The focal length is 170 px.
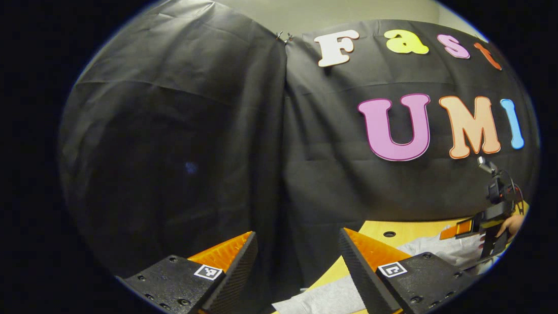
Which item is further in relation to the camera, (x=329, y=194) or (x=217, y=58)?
(x=329, y=194)

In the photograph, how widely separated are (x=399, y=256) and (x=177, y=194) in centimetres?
43.0

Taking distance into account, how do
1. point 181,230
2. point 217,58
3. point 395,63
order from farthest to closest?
point 395,63
point 217,58
point 181,230

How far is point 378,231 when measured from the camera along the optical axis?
1.706ft

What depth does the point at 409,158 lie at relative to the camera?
519mm

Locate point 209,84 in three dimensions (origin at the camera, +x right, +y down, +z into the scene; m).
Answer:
(-0.212, -0.243, 0.411)

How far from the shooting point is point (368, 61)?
58.4 centimetres

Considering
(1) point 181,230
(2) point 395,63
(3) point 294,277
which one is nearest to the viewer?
(1) point 181,230

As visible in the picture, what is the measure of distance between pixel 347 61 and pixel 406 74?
318 mm

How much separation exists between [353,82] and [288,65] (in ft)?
1.36

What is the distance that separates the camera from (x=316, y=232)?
73.5 centimetres

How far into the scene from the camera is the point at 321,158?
0.76 meters

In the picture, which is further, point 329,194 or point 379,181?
point 329,194

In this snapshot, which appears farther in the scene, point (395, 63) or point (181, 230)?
point (395, 63)

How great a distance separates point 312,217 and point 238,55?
0.89 m

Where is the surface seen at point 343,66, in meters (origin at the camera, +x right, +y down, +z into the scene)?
(0.314, -0.533, 0.664)

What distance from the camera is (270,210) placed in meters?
0.65

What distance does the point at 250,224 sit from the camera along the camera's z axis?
0.54 meters

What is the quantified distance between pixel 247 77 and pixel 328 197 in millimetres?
694

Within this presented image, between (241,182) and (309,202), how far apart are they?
39.9cm

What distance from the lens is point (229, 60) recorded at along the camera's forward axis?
46.3 centimetres

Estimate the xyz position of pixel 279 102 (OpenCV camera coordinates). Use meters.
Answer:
(-0.002, -0.300, 0.747)

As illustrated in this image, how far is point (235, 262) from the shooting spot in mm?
86
